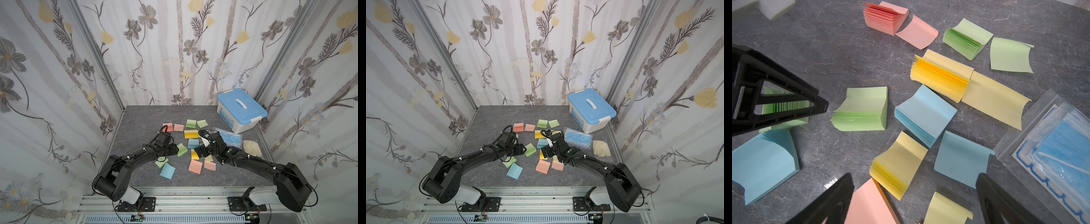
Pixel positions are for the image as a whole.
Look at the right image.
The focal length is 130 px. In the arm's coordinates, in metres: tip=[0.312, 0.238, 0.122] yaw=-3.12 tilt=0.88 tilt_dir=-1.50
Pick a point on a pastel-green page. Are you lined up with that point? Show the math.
Pastel-green page: at (1009, 55)
Going straight down, the gripper lands at: (919, 174)
Error right in the picture ≈ 0.194 m
Error up in the picture ≈ 0.215 m
Picture right, in the arm's axes = (cos(yaw), sin(yaw)) = (cos(-3.12), sin(-3.12)) = (-1.000, -0.022)
Picture up, in the arm's axes = (-sin(yaw), cos(yaw)) = (0.022, -1.000)
Move = error right · picture right + error up · picture up = 0.194 · (-1.000, -0.022) + 0.215 · (0.022, -1.000) = (-0.189, -0.219) m
Goal = tip + move = (0.312, 0.238) + (-0.189, -0.219) = (0.123, 0.019) m
Length of the move = √((-0.189)² + (-0.219)²) = 0.289 m
Lined up (within 0.02 m)? 0.289 ≥ 0.02, so no
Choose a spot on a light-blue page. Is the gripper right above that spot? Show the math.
Light-blue page: at (960, 164)
Going straight down, the gripper lands at: (919, 174)
Error right in the picture ≈ 0.065 m
Error up in the picture ≈ 0.013 m
Picture right, in the arm's axes = (cos(yaw), sin(yaw)) = (cos(-3.12), sin(-3.12)) = (-1.000, -0.022)
Picture up, in the arm's axes = (-sin(yaw), cos(yaw)) = (0.022, -1.000)
Move = error right · picture right + error up · picture up = 0.065 · (-1.000, -0.022) + 0.013 · (0.022, -1.000) = (-0.065, -0.014) m
Goal = tip + move = (0.312, 0.238) + (-0.065, -0.014) = (0.247, 0.224) m
Length of the move = √((-0.065)² + (-0.014)²) = 0.066 m
Lined up (within 0.02 m)? 0.066 ≥ 0.02, so no
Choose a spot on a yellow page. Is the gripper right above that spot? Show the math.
Yellow page: at (993, 97)
Going straight down, the gripper lands at: (919, 174)
Error right in the picture ≈ 0.139 m
Error up in the picture ≈ 0.122 m
Picture right, in the arm's axes = (cos(yaw), sin(yaw)) = (cos(-3.12), sin(-3.12)) = (-1.000, -0.022)
Picture up, in the arm's axes = (-sin(yaw), cos(yaw)) = (0.022, -1.000)
Move = error right · picture right + error up · picture up = 0.139 · (-1.000, -0.022) + 0.122 · (0.022, -1.000) = (-0.136, -0.125) m
Goal = tip + move = (0.312, 0.238) + (-0.136, -0.125) = (0.176, 0.113) m
Length of the move = √((-0.136)² + (-0.125)²) = 0.185 m
Lined up (within 0.02 m)? 0.185 ≥ 0.02, so no
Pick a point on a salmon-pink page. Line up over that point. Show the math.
Salmon-pink page: at (917, 31)
Going straight down, the gripper lands at: (919, 174)
Error right in the picture ≈ -0.003 m
Error up in the picture ≈ 0.289 m
Picture right, in the arm's axes = (cos(yaw), sin(yaw)) = (cos(-3.12), sin(-3.12)) = (-1.000, -0.022)
Picture up, in the arm's axes = (-sin(yaw), cos(yaw)) = (0.022, -1.000)
Move = error right · picture right + error up · picture up = -0.003 · (-1.000, -0.022) + 0.289 · (0.022, -1.000) = (0.009, -0.289) m
Goal = tip + move = (0.312, 0.238) + (0.009, -0.289) = (0.321, -0.051) m
Length of the move = √(0.009² + (-0.289)²) = 0.289 m
Already lined up (within 0.02 m)? 0.289 ≥ 0.02, so no
